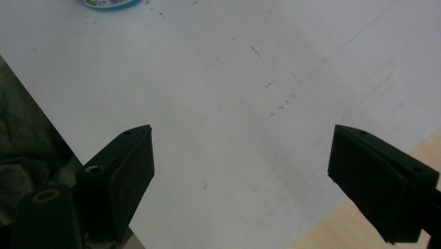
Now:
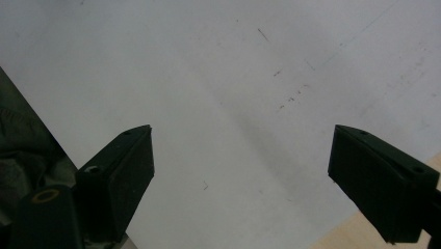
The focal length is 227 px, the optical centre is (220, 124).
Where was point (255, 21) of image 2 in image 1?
[249, 39]
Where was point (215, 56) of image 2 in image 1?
[214, 69]
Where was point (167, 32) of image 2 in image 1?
[172, 48]
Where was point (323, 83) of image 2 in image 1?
[308, 93]
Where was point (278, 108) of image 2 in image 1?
[269, 115]
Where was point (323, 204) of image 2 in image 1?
[310, 200]
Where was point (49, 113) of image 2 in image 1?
[61, 120]
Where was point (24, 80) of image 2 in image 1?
[38, 90]
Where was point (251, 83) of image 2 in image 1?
[245, 93]
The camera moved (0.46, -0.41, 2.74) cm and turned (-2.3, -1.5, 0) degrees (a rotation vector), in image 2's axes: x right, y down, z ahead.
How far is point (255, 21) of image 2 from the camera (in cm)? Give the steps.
Match in image 1: (249, 39)
Lens distortion: small
Corrected for the turn = (249, 39) rotated by (2.3, 1.5, 0) degrees = (256, 28)
Disparity in y = 28 - 21 = 7 px, too small to triangulate
Depth by eye ≈ 21.6 cm
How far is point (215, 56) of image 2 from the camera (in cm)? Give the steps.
Match in image 1: (214, 69)
Lens distortion: small
Corrected for the turn = (214, 69) rotated by (2.3, 1.5, 0) degrees = (220, 59)
Disparity in x = 220 - 215 = 5 px, too small to triangulate
Depth by eye ≈ 22.1 cm
